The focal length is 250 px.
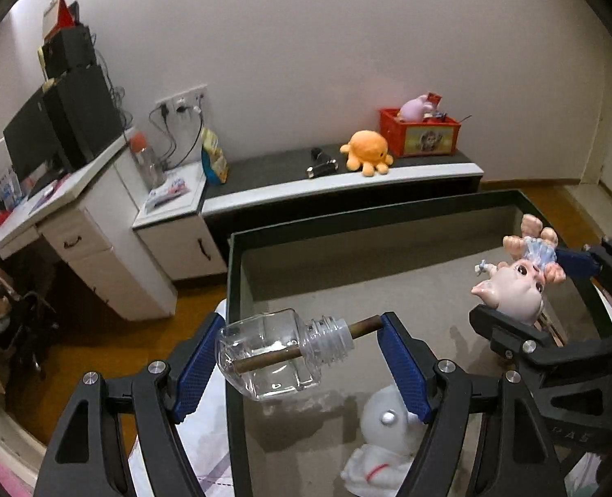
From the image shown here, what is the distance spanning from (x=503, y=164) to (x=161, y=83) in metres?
2.034

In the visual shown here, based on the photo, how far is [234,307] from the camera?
148 millimetres

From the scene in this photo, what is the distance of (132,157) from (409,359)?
3.726 ft

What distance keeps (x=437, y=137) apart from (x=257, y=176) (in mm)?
775

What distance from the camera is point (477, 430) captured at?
0.331 ft

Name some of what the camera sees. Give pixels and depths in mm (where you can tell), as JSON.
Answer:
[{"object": "figurine", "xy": [514, 291]}, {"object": "dark-rimmed box", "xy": [234, 307], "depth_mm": 148}, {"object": "clear glass bottle", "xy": [264, 356]}, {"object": "brown stick", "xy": [367, 328], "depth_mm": 106}, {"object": "low bench", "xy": [346, 185], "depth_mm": 835}, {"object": "red crate", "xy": [420, 132], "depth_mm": 873}]

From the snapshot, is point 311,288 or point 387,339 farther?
point 311,288

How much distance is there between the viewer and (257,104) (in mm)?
914

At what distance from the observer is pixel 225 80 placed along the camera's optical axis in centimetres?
81.1

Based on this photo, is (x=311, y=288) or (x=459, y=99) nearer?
(x=311, y=288)

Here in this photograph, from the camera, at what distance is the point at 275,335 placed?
0.346ft

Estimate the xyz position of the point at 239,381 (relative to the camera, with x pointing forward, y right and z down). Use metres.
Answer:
(0.091, -0.027, 0.055)

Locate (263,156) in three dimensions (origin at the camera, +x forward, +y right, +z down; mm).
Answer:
(1070, -190, -416)

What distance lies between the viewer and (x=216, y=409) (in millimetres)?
143

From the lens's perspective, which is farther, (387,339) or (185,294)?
(185,294)

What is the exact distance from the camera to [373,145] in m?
0.826

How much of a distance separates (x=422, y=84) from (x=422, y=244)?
114.1 centimetres

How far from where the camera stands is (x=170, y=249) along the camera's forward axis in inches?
35.61
